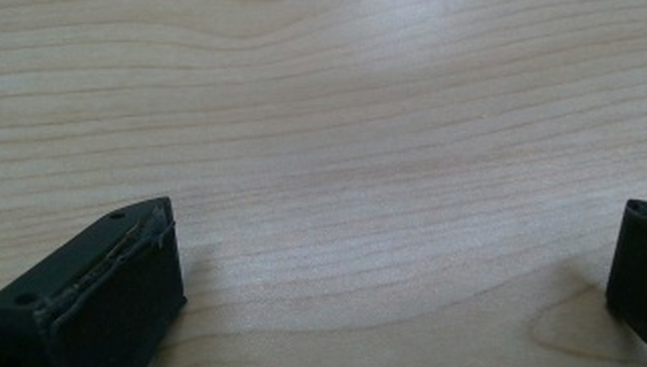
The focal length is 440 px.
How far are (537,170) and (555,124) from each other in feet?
0.066

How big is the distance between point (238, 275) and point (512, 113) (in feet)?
0.347

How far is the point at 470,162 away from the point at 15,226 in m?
0.148

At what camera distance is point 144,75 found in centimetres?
16.8

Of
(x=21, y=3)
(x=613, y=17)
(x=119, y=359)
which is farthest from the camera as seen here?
(x=21, y=3)

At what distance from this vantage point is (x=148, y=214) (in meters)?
0.086

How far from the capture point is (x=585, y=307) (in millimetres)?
119

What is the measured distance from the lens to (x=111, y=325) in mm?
74

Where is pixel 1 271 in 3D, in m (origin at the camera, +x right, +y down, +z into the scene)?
(-0.098, 0.027, 0.137)

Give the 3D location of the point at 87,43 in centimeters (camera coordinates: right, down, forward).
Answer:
(-9.1, -5.4, 17.8)

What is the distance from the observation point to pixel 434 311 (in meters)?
0.122

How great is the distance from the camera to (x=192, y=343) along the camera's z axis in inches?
4.78

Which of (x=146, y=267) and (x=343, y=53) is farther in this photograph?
(x=343, y=53)

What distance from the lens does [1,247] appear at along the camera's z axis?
0.141 meters

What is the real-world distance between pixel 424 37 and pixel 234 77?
7.3cm

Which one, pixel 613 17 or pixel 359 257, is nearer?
pixel 359 257

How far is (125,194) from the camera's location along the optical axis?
14.6cm

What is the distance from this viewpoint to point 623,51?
0.158 metres

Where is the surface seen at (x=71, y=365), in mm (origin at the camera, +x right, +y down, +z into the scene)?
(-37, 27, 65)

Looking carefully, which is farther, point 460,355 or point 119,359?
point 460,355

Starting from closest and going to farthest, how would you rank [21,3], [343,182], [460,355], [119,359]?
[119,359] → [460,355] → [343,182] → [21,3]

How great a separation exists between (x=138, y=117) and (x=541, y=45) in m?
0.150
